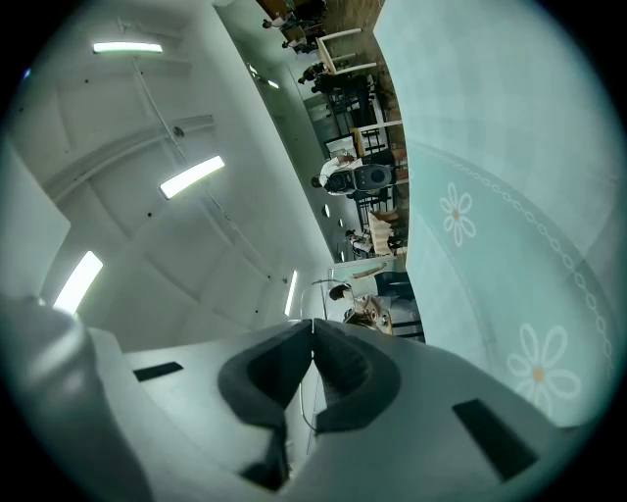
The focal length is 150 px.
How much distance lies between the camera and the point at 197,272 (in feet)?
7.357

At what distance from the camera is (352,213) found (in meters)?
6.018

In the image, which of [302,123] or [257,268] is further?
[302,123]

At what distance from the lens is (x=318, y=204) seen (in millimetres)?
5541

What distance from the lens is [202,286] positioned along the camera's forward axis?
2290 mm

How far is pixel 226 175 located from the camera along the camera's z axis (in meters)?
2.894

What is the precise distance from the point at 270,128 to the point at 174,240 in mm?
2756

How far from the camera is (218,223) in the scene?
2743 millimetres

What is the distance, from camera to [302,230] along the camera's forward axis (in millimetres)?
4229

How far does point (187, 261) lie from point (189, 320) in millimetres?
1004

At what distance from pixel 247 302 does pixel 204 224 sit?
1961 mm

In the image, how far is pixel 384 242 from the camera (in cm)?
277.9

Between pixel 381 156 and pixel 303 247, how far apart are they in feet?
11.730

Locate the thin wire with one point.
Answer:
(319,283)

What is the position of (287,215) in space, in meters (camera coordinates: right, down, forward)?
(-0.662, -0.899, 3.910)

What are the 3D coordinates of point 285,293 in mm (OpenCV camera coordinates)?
(-798, 1361, 4318)

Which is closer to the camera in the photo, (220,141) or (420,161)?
(420,161)

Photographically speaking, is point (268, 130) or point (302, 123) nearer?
point (268, 130)
